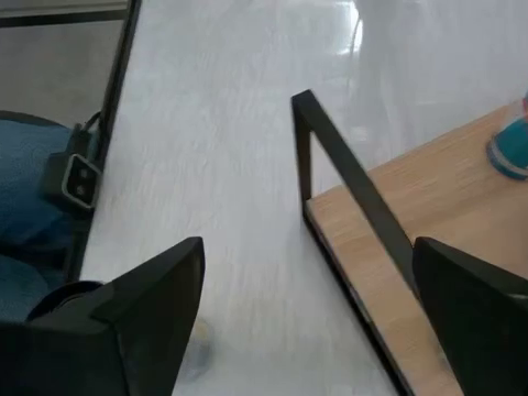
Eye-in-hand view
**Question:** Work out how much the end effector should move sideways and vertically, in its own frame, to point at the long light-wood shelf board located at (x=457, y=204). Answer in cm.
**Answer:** right by 13.2 cm / down by 4.9 cm

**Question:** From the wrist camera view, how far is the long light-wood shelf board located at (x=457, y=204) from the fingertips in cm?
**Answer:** approximately 21.9 cm

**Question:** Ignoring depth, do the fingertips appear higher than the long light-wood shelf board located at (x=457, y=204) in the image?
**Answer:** no

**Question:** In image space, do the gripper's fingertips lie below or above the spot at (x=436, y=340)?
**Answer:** above

